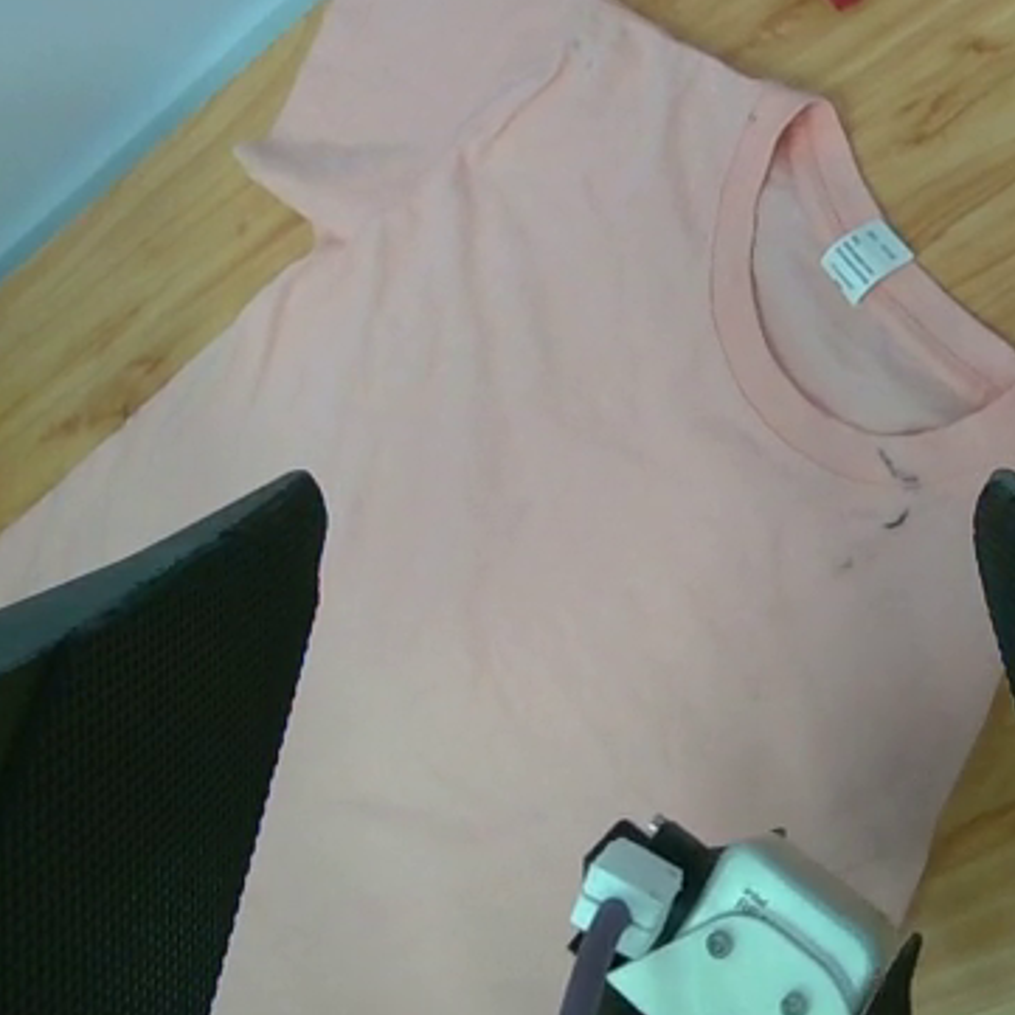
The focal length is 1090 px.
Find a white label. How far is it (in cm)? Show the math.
Pixel: (861, 254)
Edge pixels: (836, 280), (895, 233)
Size in the image = √((895 - 836)² + (280 - 233)²) = 75 px
Real size ≈ 3.1 cm
Depth = focal length × real size / size in the image = 1090 × 3.1 / 75 = 45.1 cm
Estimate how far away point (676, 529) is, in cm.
48.5
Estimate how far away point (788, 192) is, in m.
0.477
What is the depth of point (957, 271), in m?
0.441
